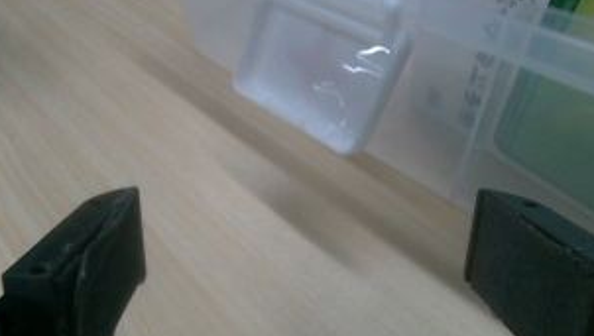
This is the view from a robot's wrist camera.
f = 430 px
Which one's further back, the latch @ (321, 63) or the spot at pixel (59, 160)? the spot at pixel (59, 160)
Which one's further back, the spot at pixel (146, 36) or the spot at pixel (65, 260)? the spot at pixel (146, 36)
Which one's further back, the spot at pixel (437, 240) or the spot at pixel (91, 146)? the spot at pixel (91, 146)
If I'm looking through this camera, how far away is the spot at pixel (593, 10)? 5.5in
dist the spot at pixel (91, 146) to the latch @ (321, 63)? 6.4in
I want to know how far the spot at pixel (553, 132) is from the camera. 5.6in
